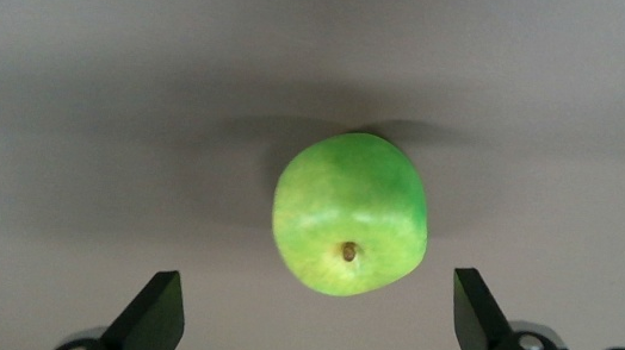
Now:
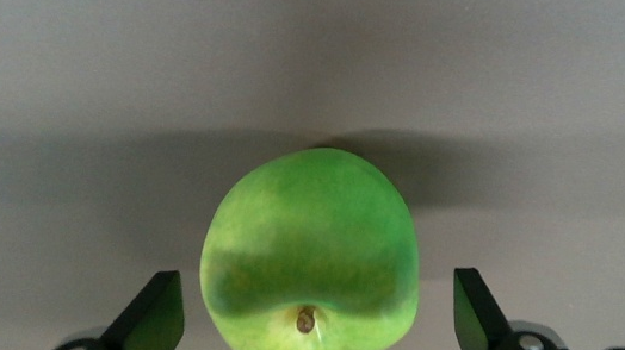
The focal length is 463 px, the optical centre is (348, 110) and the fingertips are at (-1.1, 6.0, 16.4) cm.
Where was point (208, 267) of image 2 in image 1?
[282, 214]
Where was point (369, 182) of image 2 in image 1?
[395, 158]
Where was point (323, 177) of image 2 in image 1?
[364, 153]
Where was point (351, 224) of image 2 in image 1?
[385, 185]
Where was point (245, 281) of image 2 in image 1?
[310, 223]
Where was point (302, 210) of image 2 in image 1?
[353, 175]
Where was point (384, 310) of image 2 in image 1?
[404, 246]
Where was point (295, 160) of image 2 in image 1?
[341, 141]
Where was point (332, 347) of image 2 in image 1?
[366, 272]
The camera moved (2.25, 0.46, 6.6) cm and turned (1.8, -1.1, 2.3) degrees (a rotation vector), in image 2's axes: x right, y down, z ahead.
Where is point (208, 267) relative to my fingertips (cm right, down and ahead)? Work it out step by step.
Match in image 1: (282, 214)
Lens distortion: small
Without the rotation = (282, 214) rotated by (-1.8, 1.1, -2.3) degrees = (295, 232)
Disparity in x = 295 - 208 = 87 px
Pixels from centre = 295 - 348 = -53 px
Depth = (focal length * move right - pixels from centre * move ahead) / disparity = (463 * 2.25 - (-53) * 6.6) / 87 = (1041.75 - (-349.8)) / 87 = 1391.55 / 87 = 16.0 cm
Right of the camera = (x - centre x) * depth / focal length = (208 - 348) * 16.0 / 463 = -4.8 cm
Down from the camera = (y - centre y) * depth / focal length = (267 - 110) * 16.0 / 463 = 5.4 cm
Offset = (right, down, depth) - fingertips = (-4.8, 5.4, 16.0) - (-1.1, 6.0, 16.4) = (-3.7, -0.6, -0.4) cm
Between the fingers? maybe
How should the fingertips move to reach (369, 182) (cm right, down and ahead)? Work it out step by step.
Match in image 1: (395, 158)
Lens distortion: small
Without the rotation = (395, 158) rotated by (-1.8, 1.1, -2.3) degrees = (406, 171)
Disparity in x = 406 - 369 = 37 px
Pixels from centre = 406 - 348 = 58 px
Depth = (focal length * move right - pixels from centre * move ahead) / disparity = (463 * 2.25 - 58 * 6.6) / 37 = (1041.75 - 382.8) / 37 = 658.95 / 37 = 17.8 cm
Right of the camera = (x - centre x) * depth / focal length = (369 - 348) * 17.8 / 463 = 0.8 cm
Down from the camera = (y - centre y) * depth / focal length = (182 - 110) * 17.8 / 463 = 2.8 cm
Offset = (right, down, depth) - fingertips = (0.8, 2.8, 17.8) - (-1.1, 6.0, 16.4) = (1.9, -3.2, 1.4) cm
Between the fingers? no
